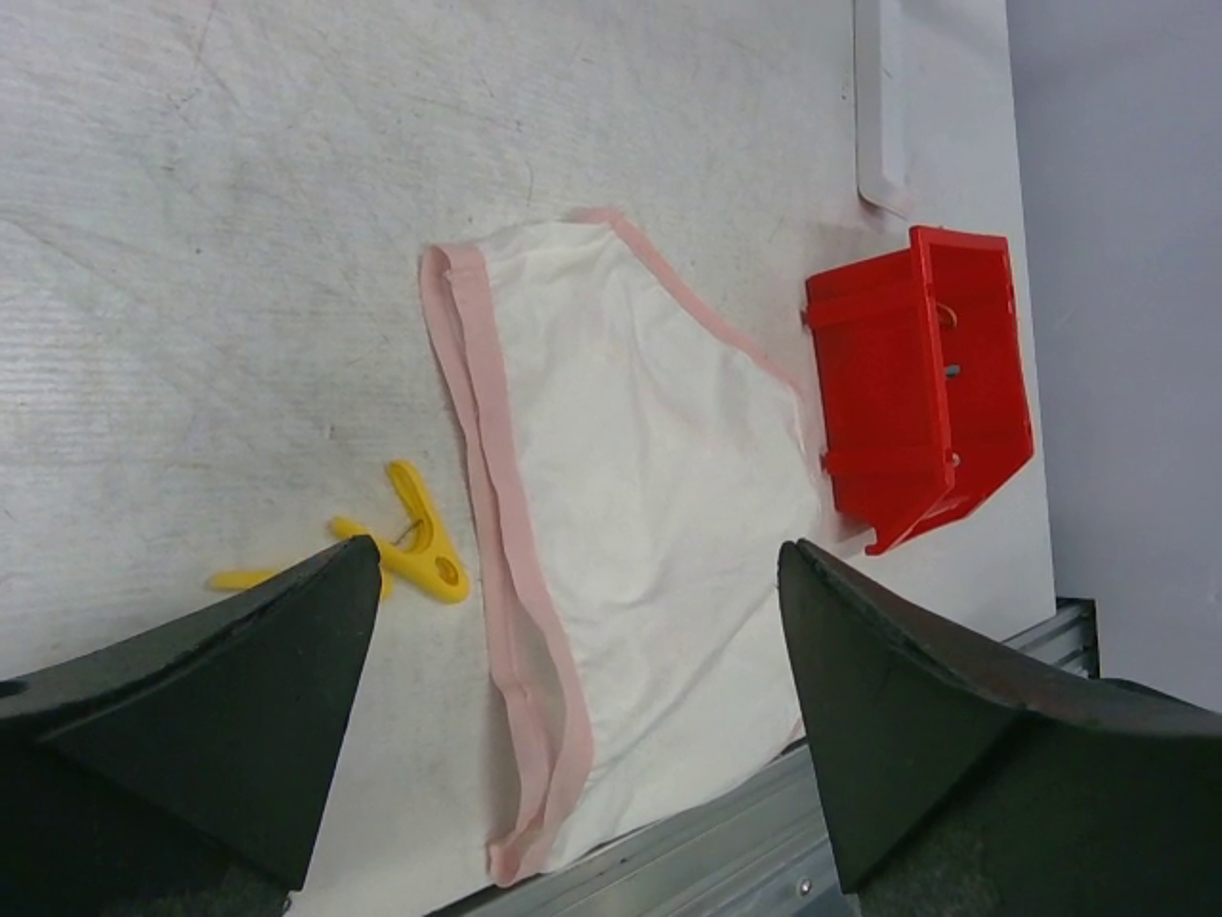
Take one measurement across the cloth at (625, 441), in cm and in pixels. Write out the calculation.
Physical span ~ 27.9 cm
Edge pixels: (598, 213), (669, 813)
Apparent span = sqrt((669 - 598)**2 + (813 - 213)**2) = 604 px
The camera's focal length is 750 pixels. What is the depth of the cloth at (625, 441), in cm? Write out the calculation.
Depth = focal length * physical span / apparent span = 750 * 27.9 / 604 = 34.6 cm
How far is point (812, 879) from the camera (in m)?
0.430
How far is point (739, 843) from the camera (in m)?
0.393
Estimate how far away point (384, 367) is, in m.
0.280
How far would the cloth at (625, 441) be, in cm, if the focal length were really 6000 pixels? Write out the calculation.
Depth = focal length * physical span / apparent span = 6000 * 27.9 / 604 = 277.2 cm
